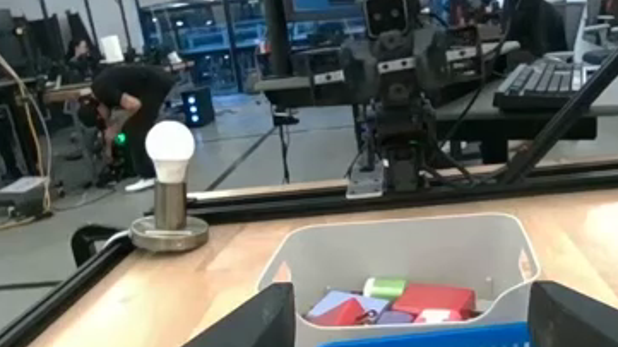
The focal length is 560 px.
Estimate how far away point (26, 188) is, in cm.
381.4
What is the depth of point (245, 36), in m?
4.903
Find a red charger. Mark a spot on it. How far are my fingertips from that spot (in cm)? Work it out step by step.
Where the fingertips would meet: at (410, 301), depth ≈ 11.0 cm
Red charger: at (425, 294), depth ≈ 45.3 cm
Ahead = object depth - fingertip depth = 45.3 - 11.0 = 34.3 cm
Right of the fingertips ≈ 4.4 cm
Down from the fingertips ≈ 5.5 cm
Straight-line distance = √(ahead² + right² + down²) = √(34.3² + 4.4² + 5.5²) = 35.0 cm
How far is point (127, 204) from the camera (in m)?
3.966
